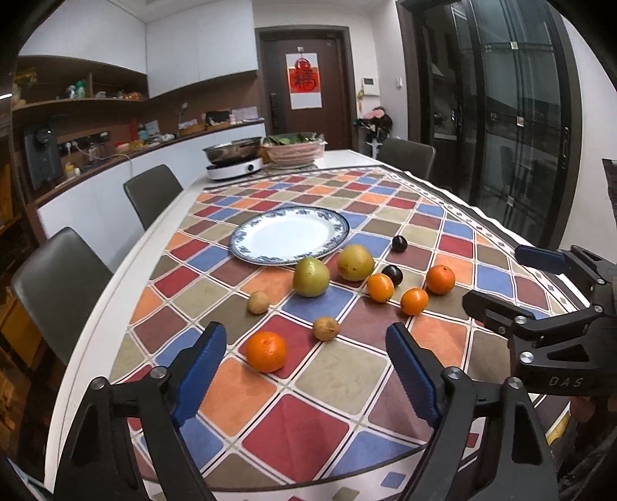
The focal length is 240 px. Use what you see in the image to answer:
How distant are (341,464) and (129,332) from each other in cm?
30.7

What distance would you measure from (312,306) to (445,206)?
1.479ft

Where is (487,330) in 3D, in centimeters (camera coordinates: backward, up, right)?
(-21.1, -8.1, 21.3)

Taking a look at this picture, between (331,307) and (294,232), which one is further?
(294,232)

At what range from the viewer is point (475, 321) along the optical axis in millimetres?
225

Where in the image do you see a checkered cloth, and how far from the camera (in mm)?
(308, 416), 172 mm

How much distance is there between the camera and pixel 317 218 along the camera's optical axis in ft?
1.554

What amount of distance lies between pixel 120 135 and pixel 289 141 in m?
1.687

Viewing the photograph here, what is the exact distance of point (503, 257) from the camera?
0.322m

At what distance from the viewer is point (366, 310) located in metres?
0.269

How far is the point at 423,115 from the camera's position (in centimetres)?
160.4

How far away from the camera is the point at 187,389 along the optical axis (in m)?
0.069

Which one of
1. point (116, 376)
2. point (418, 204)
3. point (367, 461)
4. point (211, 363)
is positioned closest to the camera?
point (211, 363)

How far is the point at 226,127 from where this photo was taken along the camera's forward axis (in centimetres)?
174.9

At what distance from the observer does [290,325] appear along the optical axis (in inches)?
10.29

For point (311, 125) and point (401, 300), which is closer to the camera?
point (401, 300)

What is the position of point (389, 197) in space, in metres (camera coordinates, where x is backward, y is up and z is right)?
(-0.576, 0.169, 0.217)

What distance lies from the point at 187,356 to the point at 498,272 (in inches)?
16.40
